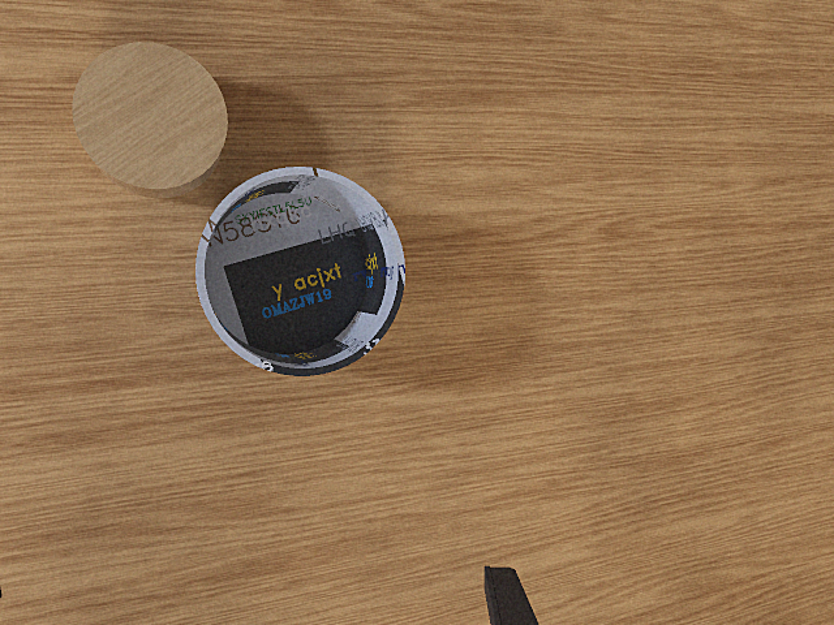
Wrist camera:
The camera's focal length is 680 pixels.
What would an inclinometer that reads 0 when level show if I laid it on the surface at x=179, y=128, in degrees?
0°.
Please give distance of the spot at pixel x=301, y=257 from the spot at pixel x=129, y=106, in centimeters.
9 centimetres.
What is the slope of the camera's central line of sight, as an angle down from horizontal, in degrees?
71°.
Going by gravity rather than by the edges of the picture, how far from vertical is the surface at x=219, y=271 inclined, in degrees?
90°.
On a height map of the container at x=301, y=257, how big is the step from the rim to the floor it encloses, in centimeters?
5 centimetres.
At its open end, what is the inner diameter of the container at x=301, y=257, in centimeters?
7 centimetres.
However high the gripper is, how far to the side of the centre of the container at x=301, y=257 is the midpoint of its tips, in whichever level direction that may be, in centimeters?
8 centimetres.
